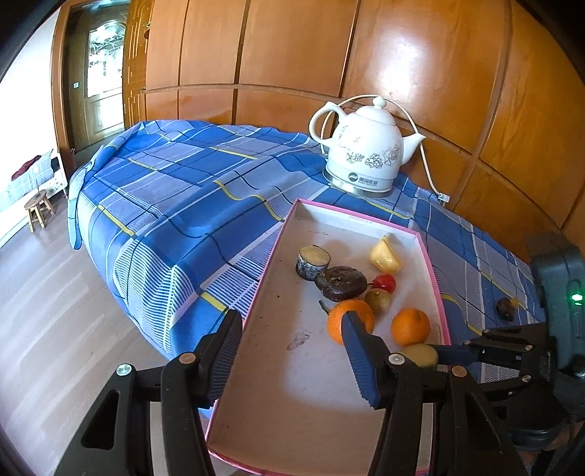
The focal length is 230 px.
Depth estimate for pixel (233, 291), please. (in mm) A rough figure will do. Just the number.
216
which one is more distant pixel (212, 382) or pixel (204, 140)
pixel (204, 140)
How far away does pixel (388, 247) sit from the point where this was shot, in mm? A rough figure will do. Just the number.
253
Is pixel (326, 231) more distant from the camera than 700 mm?
No
What's the additional depth of pixel (282, 149) compared with pixel (256, 162), in mm? A rough figure will do. Just the number.
131
What is the Euclidean distance between pixel (256, 162) and pixel (282, 149), in mm? A rough figure will do. Just the number.
166
What is the distance between pixel (233, 291) and pixel (212, 382), measured point to point, in mm? A rough figure will do. Just the number.
151
